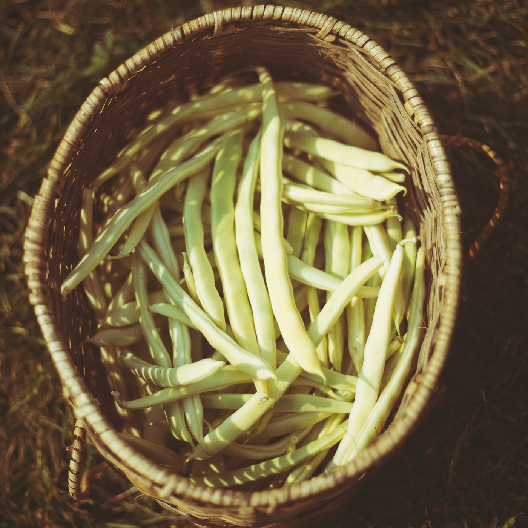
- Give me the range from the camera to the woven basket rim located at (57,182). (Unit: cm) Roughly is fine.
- 35 cm
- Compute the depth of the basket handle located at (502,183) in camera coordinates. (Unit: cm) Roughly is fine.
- 39 cm
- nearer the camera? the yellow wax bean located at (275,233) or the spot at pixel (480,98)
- the yellow wax bean located at (275,233)
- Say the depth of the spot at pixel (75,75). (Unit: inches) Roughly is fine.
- 20 in
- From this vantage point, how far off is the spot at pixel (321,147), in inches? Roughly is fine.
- 16 in
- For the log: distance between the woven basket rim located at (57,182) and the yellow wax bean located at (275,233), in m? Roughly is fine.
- 0.12 m
